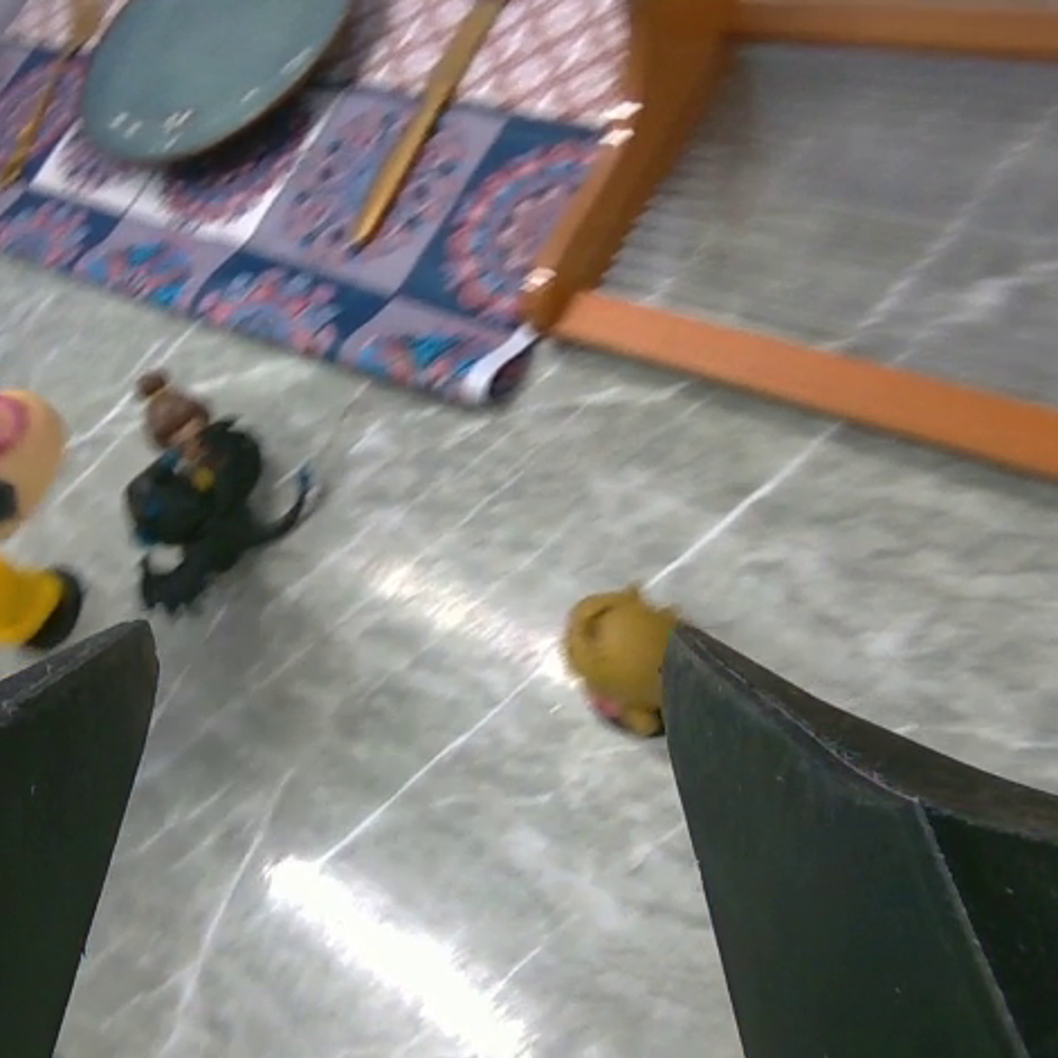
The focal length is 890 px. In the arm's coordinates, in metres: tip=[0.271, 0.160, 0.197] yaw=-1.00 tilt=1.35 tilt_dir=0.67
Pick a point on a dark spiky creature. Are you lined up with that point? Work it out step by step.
Dark spiky creature: pixel (194, 495)
Going straight down, the gripper lands at: (637, 810)
Offset right in the picture: about -0.170 m
Offset up in the picture: about 0.134 m
Picture right, in the arm's axes = (cos(yaw), sin(yaw)) = (cos(-1.00), sin(-1.00)) = (0.540, -0.841)
Picture up, in the arm's axes = (-sin(yaw), cos(yaw)) = (0.841, 0.540)
Move = offset right * picture right + offset up * picture up = -0.170 * (0.540, -0.841) + 0.134 * (0.841, 0.540) = (0.021, 0.215) m
Target = tip + move = (0.271, 0.160) + (0.021, 0.215) = (0.292, 0.375) m
Distance to move = sqrt(0.021^2 + 0.215^2) = 0.216 m
Lined up (within 0.02 m)? 0.216 >= 0.02, so no
